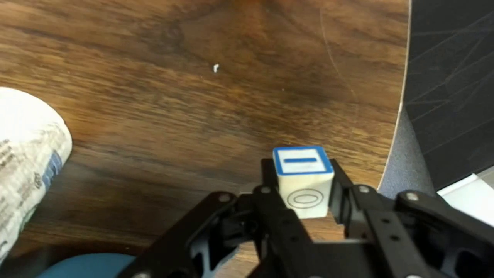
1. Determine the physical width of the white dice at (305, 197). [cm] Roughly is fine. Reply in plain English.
The white dice at (305, 197) is approximately 3 centimetres in width.
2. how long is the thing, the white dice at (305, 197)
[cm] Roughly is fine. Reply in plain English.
The object referred to as the white dice at (305, 197) is roughly 4 centimetres long.
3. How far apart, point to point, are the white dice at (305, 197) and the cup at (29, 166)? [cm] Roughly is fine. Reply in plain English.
The real-world distance between the white dice at (305, 197) and the cup at (29, 166) is approximately 14 centimetres.
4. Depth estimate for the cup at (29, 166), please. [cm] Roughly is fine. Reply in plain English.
The camera is separated from the cup at (29, 166) by 14 centimetres.
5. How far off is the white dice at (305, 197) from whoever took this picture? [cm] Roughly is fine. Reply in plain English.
Seen from the camera, the white dice at (305, 197) lies at a depth of 15 centimetres.
